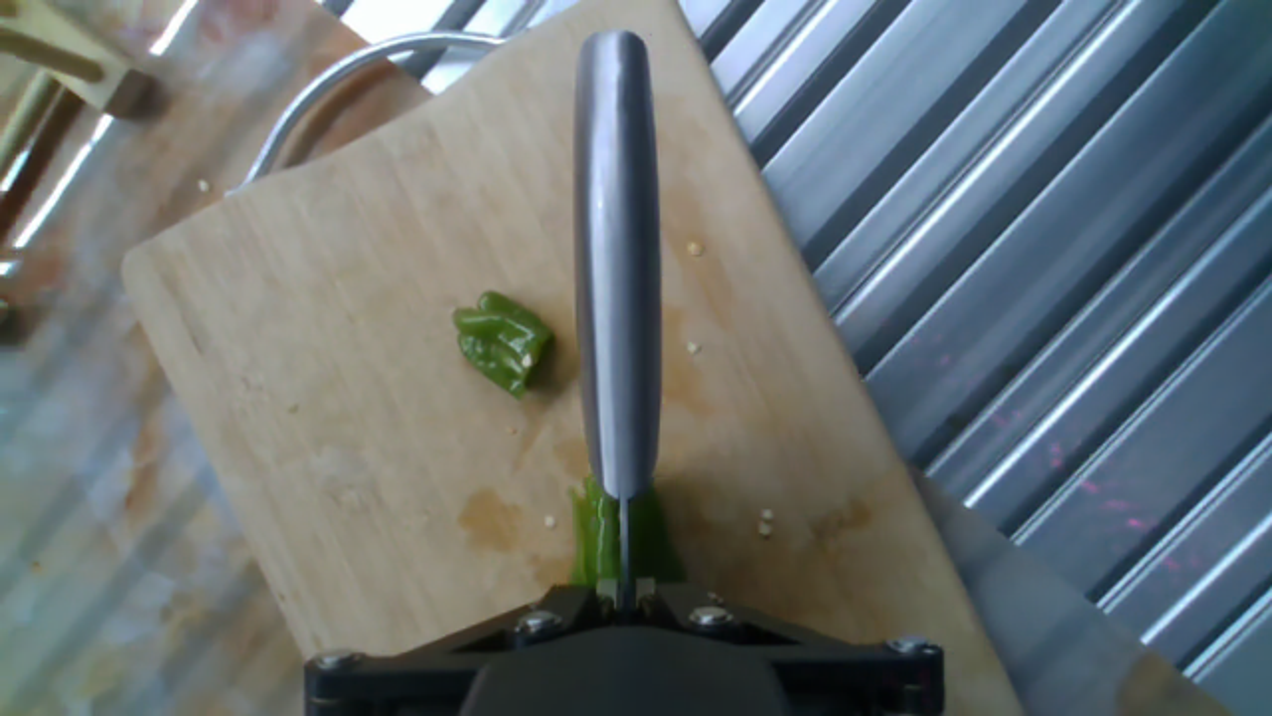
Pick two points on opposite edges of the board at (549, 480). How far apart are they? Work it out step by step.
Physical size ~ 23.3 cm
Opposite edges: (285, 612), (837, 338)
Size in pixels = sqrt((837 - 285)**2 + (612 - 338)**2) = 616 px
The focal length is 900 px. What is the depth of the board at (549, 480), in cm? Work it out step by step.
Depth = focal length * physical size / size in pixels = 900 * 23.3 / 616 = 34.0 cm
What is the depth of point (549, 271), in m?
0.33
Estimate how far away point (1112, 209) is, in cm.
31.9
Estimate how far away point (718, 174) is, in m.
0.32
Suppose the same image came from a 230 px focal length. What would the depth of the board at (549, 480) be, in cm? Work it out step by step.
Depth = focal length * physical size / size in pixels = 230 * 23.3 / 616 = 8.7 cm
